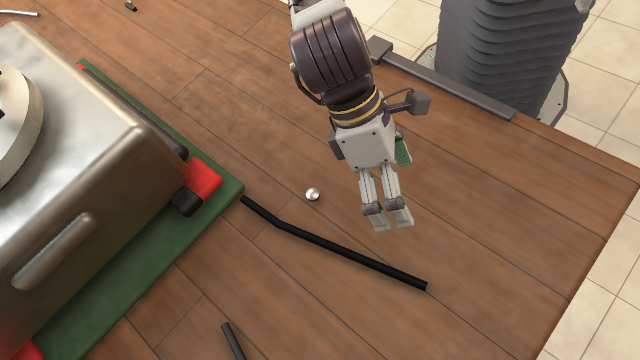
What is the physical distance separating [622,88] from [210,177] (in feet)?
5.888

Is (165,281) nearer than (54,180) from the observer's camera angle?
No

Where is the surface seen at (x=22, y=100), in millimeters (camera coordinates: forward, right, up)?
(674, -508, 136)

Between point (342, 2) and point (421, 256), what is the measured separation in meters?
0.462

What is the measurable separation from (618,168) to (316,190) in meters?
0.562

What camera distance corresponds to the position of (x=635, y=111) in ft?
5.349

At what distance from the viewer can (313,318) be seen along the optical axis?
2.280 ft

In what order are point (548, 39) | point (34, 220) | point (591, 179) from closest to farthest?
point (34, 220) → point (591, 179) → point (548, 39)

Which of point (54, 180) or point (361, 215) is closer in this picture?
point (54, 180)

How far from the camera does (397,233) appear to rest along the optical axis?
0.740 metres

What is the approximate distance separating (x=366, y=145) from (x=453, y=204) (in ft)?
1.167

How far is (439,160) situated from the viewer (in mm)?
795

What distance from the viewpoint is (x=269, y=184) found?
838mm

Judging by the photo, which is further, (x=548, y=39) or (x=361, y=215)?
(x=548, y=39)

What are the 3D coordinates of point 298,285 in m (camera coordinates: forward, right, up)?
(0.727, -0.040, -0.194)

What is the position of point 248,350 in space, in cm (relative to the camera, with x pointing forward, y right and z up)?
(68.9, -12.5, -29.8)

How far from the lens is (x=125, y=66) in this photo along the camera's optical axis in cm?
109.6

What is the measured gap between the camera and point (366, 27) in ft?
6.969

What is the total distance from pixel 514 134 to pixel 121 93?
94.7 cm

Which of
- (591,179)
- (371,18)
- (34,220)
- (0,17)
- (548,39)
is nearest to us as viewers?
(34,220)

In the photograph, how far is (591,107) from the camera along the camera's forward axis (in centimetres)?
167.4

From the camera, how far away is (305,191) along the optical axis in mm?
815

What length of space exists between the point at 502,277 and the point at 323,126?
18.40 inches
